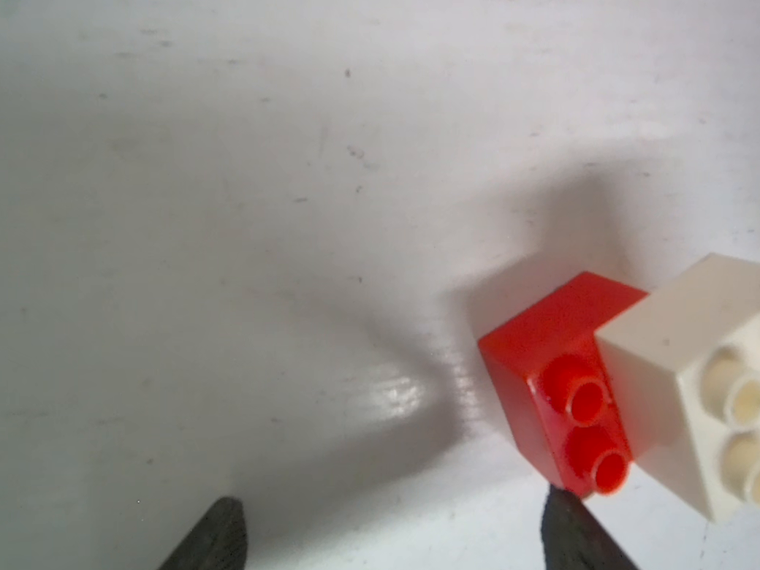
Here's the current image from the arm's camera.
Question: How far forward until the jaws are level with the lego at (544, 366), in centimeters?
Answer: 0.6 centimeters

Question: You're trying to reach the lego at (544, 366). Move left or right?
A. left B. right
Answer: B. right

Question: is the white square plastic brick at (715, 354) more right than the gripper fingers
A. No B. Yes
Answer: B. Yes

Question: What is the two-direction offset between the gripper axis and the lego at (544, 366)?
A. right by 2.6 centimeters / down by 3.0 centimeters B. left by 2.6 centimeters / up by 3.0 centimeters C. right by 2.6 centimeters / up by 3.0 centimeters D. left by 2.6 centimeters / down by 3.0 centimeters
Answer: C. right by 2.6 centimeters / up by 3.0 centimeters

